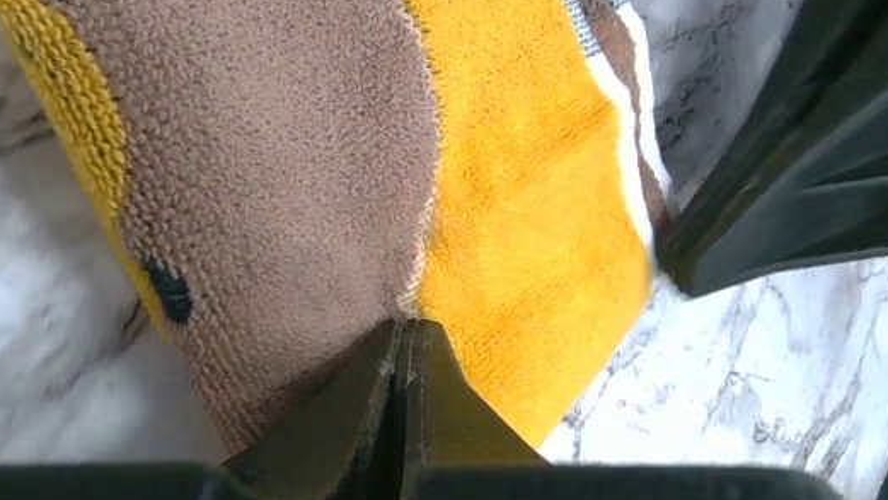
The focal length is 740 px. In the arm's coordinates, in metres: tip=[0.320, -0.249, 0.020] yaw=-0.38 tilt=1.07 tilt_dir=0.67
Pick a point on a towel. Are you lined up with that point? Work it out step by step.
Towel: at (321, 23)
Going straight down, the gripper lands at: (381, 333)
Gap right in the picture ≈ -0.024 m
Gap up in the picture ≈ 0.057 m
Picture right, in the arm's axes = (cos(yaw), sin(yaw)) = (cos(-0.38), sin(-0.38)) = (0.929, -0.371)
Picture up, in the arm's axes = (-sin(yaw), cos(yaw)) = (0.371, 0.929)
Move = gap right × picture right + gap up × picture up = -0.024 × (0.929, -0.371) + 0.057 × (0.371, 0.929) = (-0.001, 0.062) m
Goal = tip + move = (0.320, -0.249) + (-0.001, 0.062) = (0.319, -0.187) m
Length of the move = √((-0.001)² + 0.062²) = 0.062 m
Lined up (within 0.02 m)? 0.062 ≥ 0.02, so no
